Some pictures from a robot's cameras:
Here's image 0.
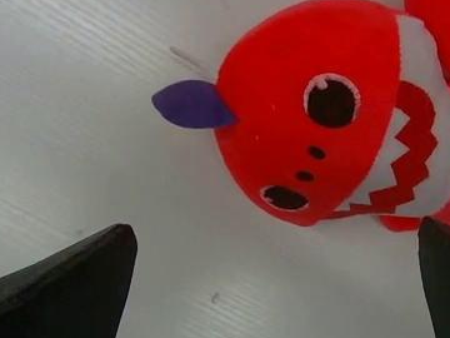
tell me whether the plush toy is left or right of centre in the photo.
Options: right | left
right
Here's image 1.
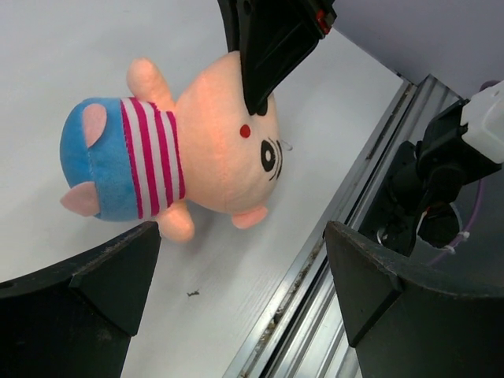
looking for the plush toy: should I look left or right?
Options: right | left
left
